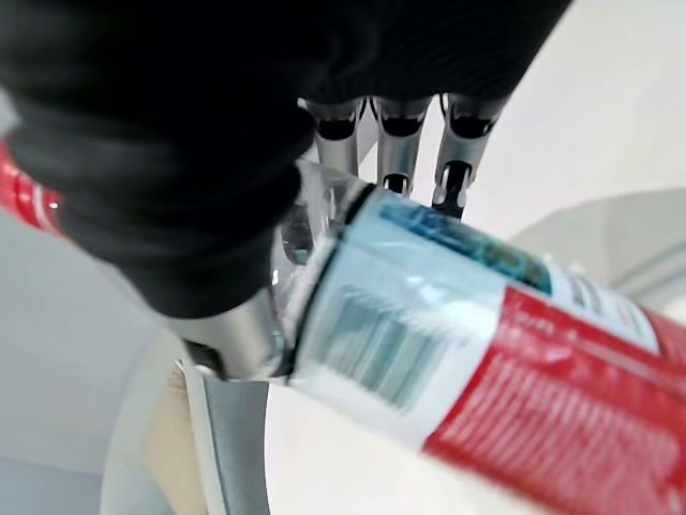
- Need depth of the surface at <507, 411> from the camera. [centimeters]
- Looks like 7 cm.
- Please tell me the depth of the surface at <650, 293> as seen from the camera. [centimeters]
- About 16 cm from the camera.
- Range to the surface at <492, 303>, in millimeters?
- 76 mm.
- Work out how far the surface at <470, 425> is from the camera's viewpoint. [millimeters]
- Roughly 71 mm.
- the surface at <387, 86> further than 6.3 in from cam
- No
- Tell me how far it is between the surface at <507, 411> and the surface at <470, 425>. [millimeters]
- Best guess: 8 mm.
